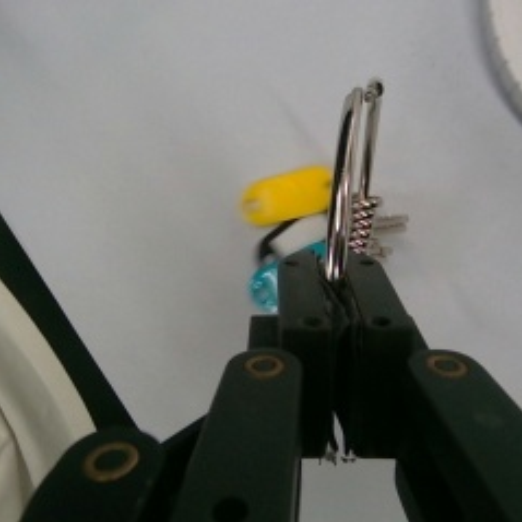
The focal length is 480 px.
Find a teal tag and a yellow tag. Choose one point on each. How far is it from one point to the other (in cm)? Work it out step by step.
Teal tag: pixel (265, 289), depth ≈ 22.6 cm
Yellow tag: pixel (289, 195), depth ≈ 21.9 cm
Gap in the image plane ≈ 4.5 cm
Depth gap = 22.6 - 21.9 = 0.7 cm
Total distance = √(gap in the image plane² + depth gap²) = √(4.5² + 0.7²) = 4.6 cm
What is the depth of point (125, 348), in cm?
25.2
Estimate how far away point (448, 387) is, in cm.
6.6
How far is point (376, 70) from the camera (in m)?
0.212
